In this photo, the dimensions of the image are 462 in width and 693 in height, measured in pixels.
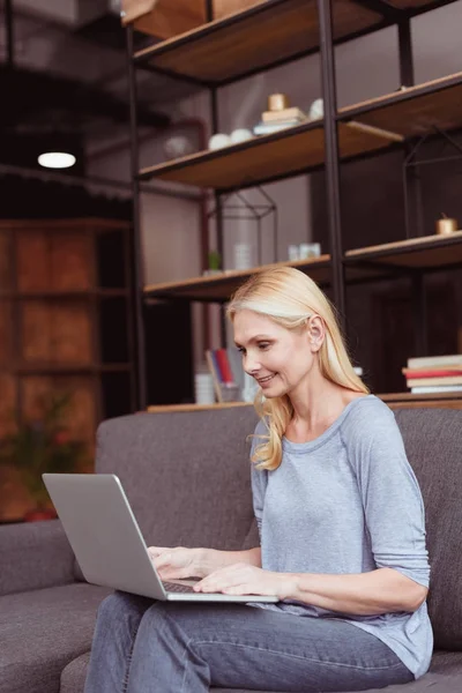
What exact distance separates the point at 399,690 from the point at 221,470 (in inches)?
38.7

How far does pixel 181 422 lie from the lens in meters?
2.61

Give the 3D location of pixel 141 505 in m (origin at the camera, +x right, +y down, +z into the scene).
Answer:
(-0.25, 0.44, 2.57)

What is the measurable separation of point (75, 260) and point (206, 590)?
16.2 ft

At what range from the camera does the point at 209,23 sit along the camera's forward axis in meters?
3.09

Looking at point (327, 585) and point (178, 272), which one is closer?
point (327, 585)

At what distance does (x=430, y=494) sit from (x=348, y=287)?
1.87m

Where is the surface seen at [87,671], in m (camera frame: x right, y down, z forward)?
(-0.26, 0.59, 1.68)

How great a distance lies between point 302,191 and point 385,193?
566mm

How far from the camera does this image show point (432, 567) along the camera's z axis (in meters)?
1.80

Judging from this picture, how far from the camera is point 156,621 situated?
1.47 meters

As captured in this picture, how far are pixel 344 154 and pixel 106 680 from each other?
7.18ft

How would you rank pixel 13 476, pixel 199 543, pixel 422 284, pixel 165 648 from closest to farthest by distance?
1. pixel 165 648
2. pixel 199 543
3. pixel 422 284
4. pixel 13 476

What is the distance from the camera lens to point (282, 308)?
166cm

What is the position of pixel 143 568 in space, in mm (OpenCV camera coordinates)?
(-136, 346, 1432)

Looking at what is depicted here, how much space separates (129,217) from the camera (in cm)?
628

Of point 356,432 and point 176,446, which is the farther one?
point 176,446

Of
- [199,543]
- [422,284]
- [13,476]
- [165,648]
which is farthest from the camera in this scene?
[13,476]

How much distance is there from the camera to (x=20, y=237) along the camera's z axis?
6.09 m

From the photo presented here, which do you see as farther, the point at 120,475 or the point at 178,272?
the point at 178,272

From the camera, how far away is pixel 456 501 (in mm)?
1808

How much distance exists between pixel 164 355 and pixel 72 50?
2046 millimetres

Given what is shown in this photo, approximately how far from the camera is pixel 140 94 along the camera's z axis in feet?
19.5
